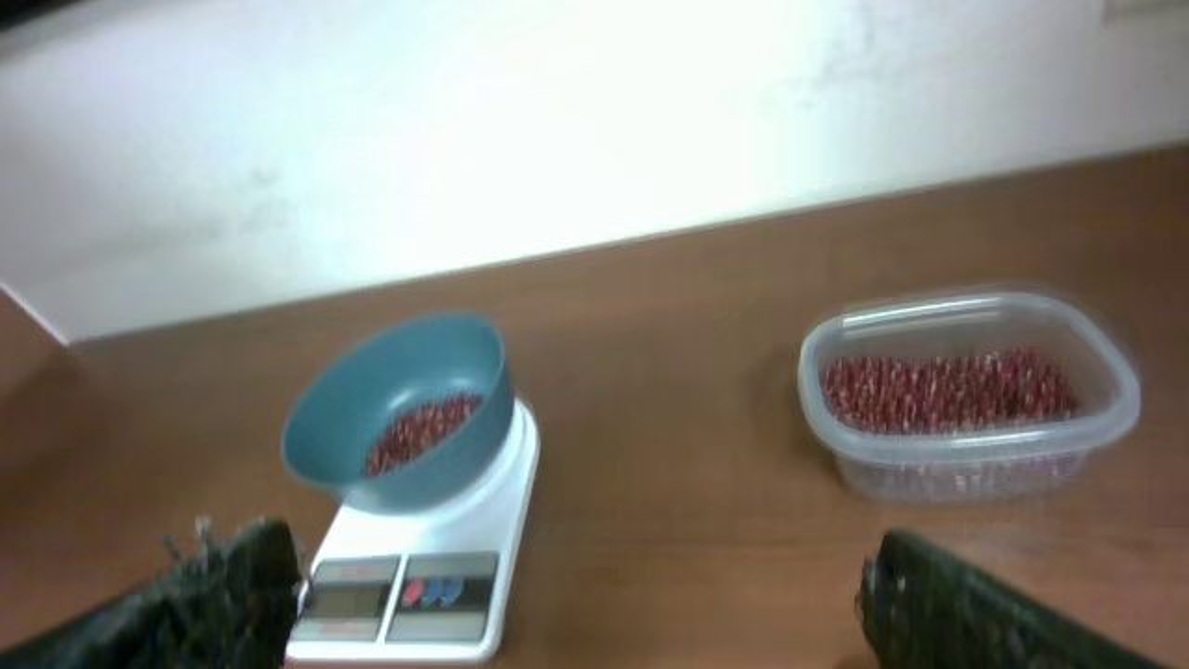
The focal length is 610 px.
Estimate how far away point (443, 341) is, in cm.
49.4
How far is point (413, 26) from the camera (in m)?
0.60
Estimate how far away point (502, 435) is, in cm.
42.0
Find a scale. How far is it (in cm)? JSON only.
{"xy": [405, 588], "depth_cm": 39.4}
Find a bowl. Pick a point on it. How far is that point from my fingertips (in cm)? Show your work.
Where the fingertips would meet: pixel (588, 554), depth ≈ 9.5 cm
Bowl: pixel (435, 359), depth ≈ 50.2 cm
Ahead = object depth − fingertip depth = 50.2 − 9.5 = 40.7 cm
Right of the fingertips ≈ -12.8 cm
Down from the fingertips ≈ -1.3 cm
Distance = √(ahead² + right² + down²) = √(40.7² + (-12.8)² + (-1.3)²) = 42.7 cm
